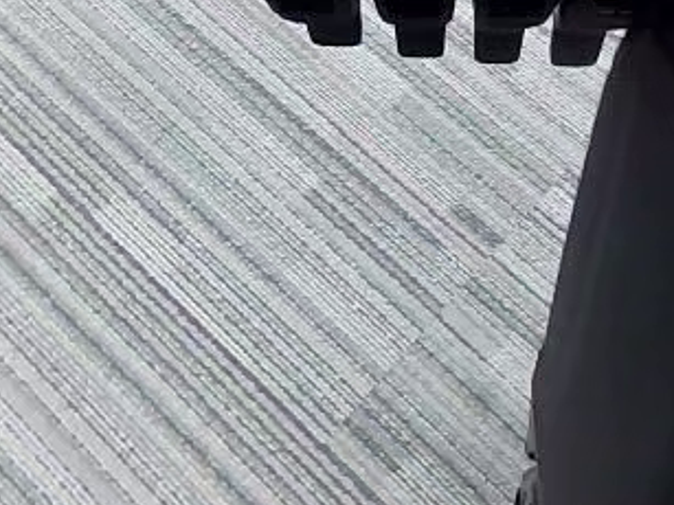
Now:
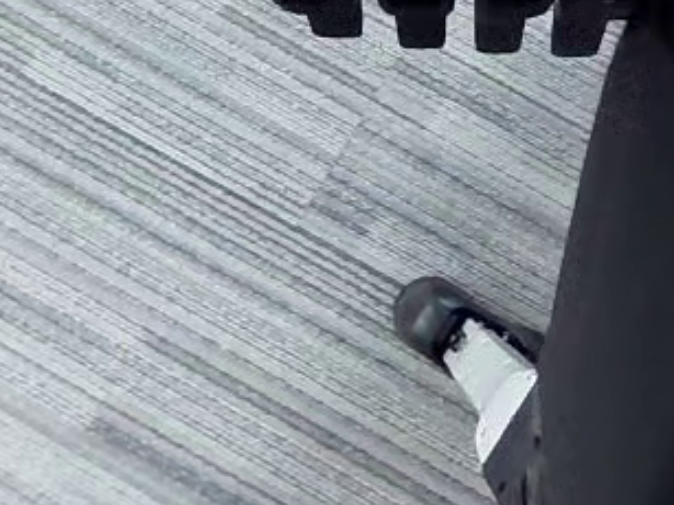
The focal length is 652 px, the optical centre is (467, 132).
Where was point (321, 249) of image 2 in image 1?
[344, 478]
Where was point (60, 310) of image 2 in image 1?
[43, 490]
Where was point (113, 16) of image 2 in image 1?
[197, 176]
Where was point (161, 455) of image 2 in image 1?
out of view
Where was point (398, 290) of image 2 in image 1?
out of view
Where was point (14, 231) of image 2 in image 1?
[24, 385]
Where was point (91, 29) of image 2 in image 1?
[172, 185]
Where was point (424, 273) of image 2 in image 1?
out of view
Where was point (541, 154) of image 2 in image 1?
hidden
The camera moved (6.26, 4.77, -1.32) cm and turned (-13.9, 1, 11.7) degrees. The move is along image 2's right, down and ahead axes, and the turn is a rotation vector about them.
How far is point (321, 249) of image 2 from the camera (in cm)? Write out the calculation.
In image 1: (344, 478)
Lens distortion: small
With the camera's turn undone = (344, 478) rotated by (13.9, -1, -11.7) degrees = (395, 313)
Disparity in x = 395 - 321 = 74 px
Pixels from centre = 395 - 467 = -72 px
Depth = (focal length * move right - pixels from centre * move ahead) / disparity = (652 * 6.26 - (-72) * (-1.32)) / 74 = (4081.52 - 95.04) / 74 = 3986.48 / 74 = 53.9 cm
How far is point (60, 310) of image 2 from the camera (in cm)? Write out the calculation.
In image 1: (43, 490)
Lens distortion: small
With the camera's turn undone = (43, 490) rotated by (13.9, -1, -11.7) degrees = (132, 377)
Disparity in x = 132 - 60 = 72 px
Pixels from centre = 132 - 467 = -335 px
Depth = (focal length * move right - pixels from centre * move ahead) / disparity = (652 * 6.26 - (-335) * (-1.32)) / 72 = (4081.52 - 442.2) / 72 = 3639.32 / 72 = 50.5 cm
